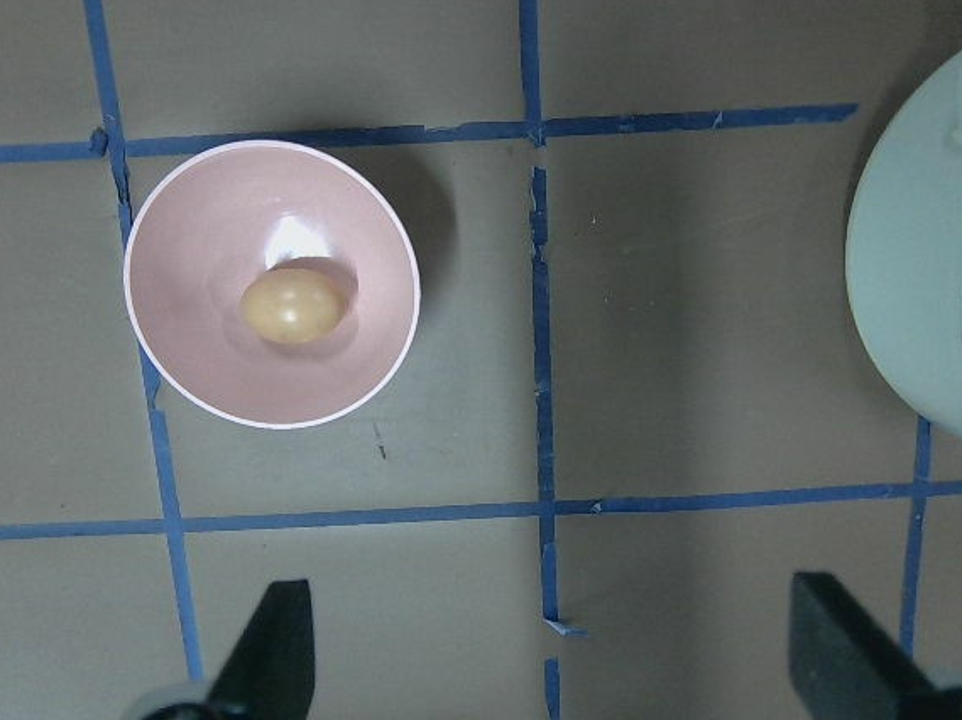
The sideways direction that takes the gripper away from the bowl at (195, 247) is right.
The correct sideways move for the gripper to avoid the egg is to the right.
